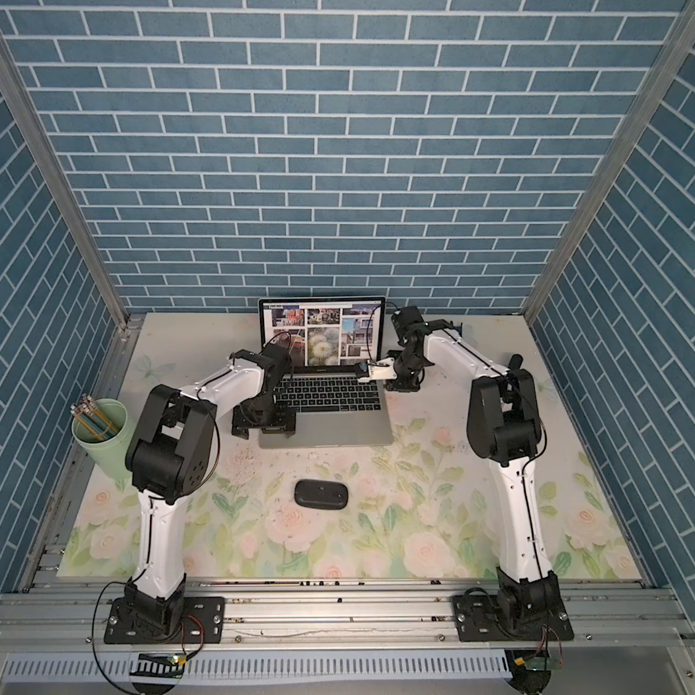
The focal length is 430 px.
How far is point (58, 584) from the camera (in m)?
0.813
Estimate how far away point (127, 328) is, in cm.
123.9
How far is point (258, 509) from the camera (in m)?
0.881
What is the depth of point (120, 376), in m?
1.119
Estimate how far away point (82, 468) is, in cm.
95.9
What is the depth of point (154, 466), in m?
0.551
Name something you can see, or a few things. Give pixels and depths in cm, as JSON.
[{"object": "aluminium rail frame", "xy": [386, 616], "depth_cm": 77.0}]
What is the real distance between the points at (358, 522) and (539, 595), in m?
0.331
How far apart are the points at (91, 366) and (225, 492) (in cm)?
51.6
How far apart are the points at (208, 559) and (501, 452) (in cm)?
57.2
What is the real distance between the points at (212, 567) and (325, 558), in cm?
21.7
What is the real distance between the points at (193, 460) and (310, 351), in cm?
56.5
